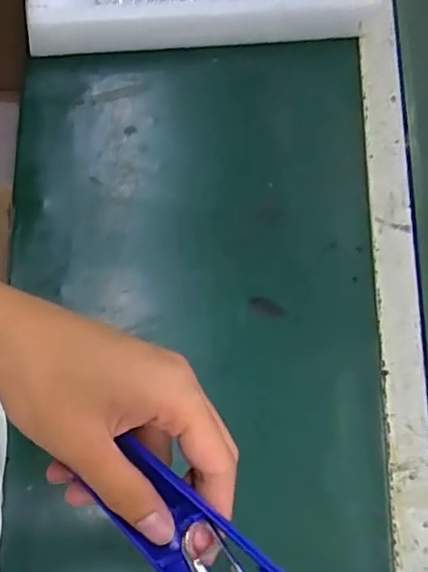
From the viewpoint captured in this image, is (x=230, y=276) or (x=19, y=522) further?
(x=230, y=276)

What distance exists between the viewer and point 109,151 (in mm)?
575

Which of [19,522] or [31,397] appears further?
[19,522]

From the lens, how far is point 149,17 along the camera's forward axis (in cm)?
58.0

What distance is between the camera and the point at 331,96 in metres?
0.644

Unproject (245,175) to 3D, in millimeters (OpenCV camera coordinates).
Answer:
(27, -109, 602)

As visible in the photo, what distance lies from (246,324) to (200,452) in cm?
31.8

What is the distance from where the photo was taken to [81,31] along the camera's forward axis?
0.576 meters

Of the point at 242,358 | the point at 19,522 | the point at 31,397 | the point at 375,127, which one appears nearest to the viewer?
the point at 31,397

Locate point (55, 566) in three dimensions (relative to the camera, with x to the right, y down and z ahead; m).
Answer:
(-0.136, 0.241, 0.469)

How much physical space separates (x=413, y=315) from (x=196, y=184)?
0.790ft

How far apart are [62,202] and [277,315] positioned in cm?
23.2

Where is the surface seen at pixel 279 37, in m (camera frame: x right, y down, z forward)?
(0.063, -0.261, 0.649)

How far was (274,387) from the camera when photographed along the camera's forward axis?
0.532 metres

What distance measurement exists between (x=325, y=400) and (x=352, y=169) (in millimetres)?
239

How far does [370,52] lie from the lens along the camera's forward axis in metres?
0.674

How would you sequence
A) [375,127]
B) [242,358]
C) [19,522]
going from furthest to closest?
[375,127], [242,358], [19,522]

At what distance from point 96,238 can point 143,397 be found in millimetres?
341

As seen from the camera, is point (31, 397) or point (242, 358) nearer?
point (31, 397)

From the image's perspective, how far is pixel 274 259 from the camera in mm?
582

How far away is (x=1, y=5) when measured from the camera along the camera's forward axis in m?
0.930

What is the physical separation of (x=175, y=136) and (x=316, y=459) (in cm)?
33.8

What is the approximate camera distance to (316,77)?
65.0cm
